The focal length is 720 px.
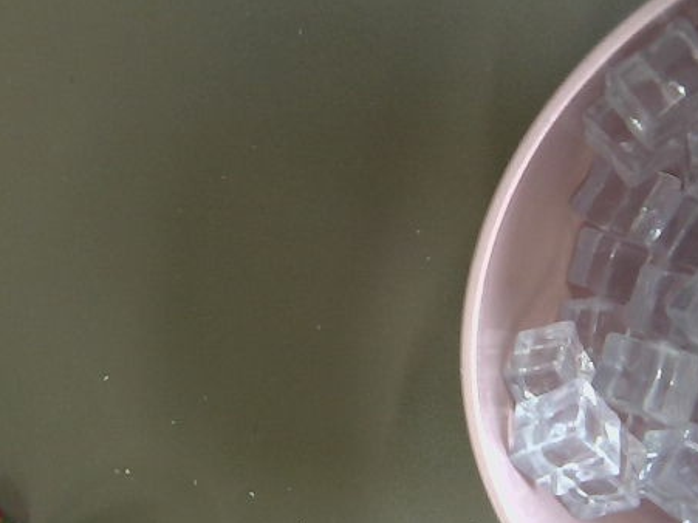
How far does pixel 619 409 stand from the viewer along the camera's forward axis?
8.43 inches

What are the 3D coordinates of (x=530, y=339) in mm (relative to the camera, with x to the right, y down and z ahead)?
(58, 25, 228)

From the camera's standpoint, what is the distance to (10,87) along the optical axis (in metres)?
0.275

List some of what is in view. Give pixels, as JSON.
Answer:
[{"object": "pink bowl", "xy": [496, 409]}]

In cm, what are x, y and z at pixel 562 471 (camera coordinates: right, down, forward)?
(6.1, 6.0, 20.1)

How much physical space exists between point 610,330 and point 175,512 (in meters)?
0.188

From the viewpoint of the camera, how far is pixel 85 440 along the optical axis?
0.965 feet

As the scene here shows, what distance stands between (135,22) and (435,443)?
0.195 meters

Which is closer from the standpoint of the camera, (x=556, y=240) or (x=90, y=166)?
(x=556, y=240)

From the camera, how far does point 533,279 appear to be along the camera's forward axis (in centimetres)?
23.9

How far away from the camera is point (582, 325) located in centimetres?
23.2

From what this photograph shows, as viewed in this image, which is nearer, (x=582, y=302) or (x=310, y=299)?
(x=582, y=302)

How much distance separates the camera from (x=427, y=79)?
0.258 m

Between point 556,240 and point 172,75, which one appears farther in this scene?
point 172,75

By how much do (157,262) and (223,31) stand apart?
0.090 meters

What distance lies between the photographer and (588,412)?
198 millimetres

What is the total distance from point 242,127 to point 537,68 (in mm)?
110

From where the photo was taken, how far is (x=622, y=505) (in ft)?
0.683
